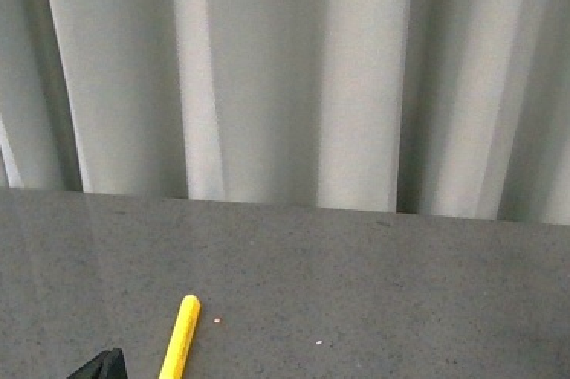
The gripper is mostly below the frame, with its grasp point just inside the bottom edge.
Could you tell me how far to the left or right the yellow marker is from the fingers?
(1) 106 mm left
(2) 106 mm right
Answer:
(1) 106 mm left
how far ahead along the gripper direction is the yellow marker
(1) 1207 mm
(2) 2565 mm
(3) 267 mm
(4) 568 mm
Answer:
(3) 267 mm
